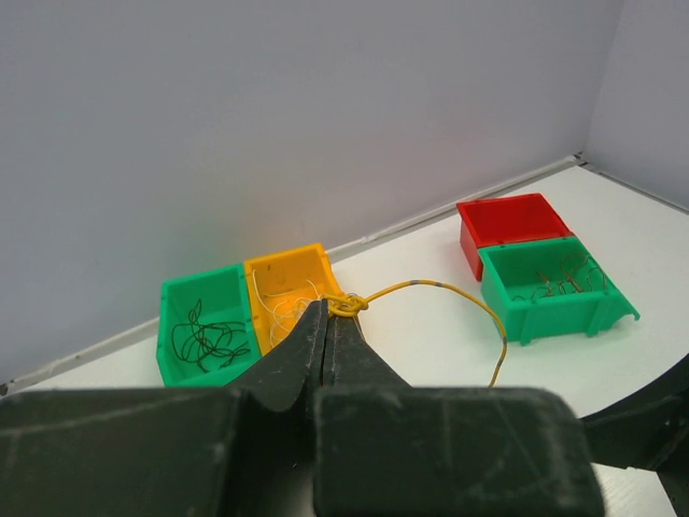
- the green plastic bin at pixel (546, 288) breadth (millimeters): 170
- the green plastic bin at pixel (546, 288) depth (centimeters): 62
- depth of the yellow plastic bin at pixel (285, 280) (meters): 0.66
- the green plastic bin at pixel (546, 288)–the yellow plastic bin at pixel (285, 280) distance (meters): 0.39
